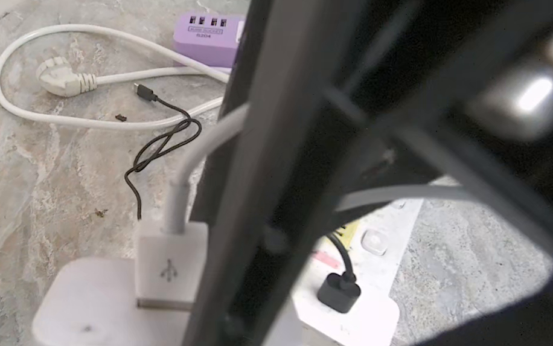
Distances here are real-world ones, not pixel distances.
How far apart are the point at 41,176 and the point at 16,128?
64 millimetres

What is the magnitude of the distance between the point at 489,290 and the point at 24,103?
1.350ft

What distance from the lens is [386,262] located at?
0.943 ft

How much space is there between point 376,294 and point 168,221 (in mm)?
147

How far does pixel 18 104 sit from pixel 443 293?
0.39m

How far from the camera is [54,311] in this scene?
0.221 feet

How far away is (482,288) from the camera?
1.070 ft

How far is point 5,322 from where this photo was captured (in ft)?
0.77

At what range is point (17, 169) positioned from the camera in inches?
12.10

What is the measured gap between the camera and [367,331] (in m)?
0.19

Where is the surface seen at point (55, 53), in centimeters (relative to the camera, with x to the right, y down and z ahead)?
(-23.8, -12.2, 40.2)

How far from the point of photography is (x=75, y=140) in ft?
1.10

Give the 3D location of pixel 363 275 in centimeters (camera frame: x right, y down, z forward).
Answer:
(5.2, 6.2, 27.8)

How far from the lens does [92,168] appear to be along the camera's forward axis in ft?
1.06

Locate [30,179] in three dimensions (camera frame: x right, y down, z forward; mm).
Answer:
(-207, 5, 304)

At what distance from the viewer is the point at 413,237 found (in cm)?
34.2
